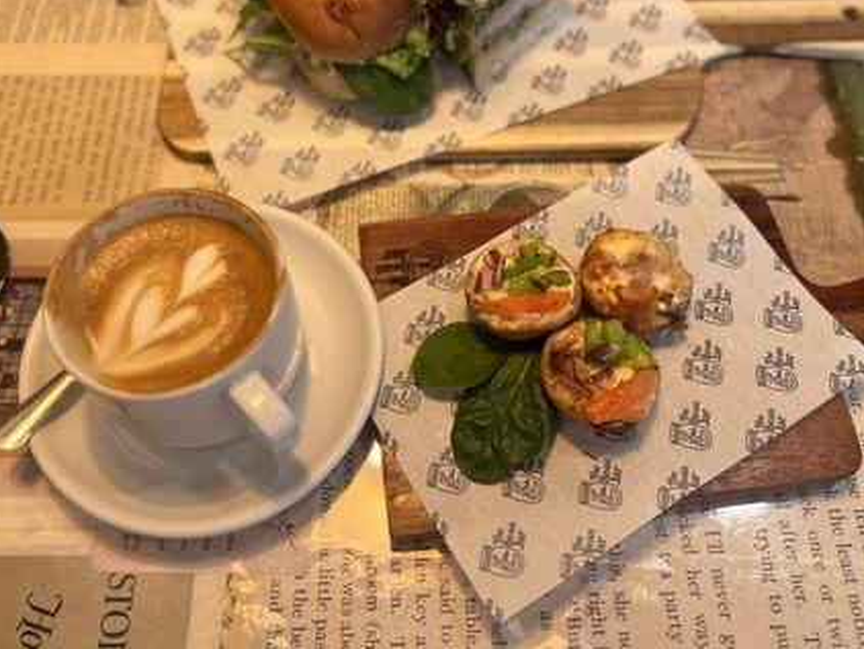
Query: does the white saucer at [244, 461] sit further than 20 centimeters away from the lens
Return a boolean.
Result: true
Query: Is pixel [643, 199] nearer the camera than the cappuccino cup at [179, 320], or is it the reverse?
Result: the cappuccino cup at [179, 320]
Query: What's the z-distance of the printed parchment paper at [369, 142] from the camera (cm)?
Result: around 65.6 centimeters
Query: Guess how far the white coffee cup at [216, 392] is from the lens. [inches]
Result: around 18.3 inches
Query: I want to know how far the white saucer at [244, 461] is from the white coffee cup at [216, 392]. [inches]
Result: around 2.6 inches
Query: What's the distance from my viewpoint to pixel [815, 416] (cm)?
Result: around 54.9 centimeters
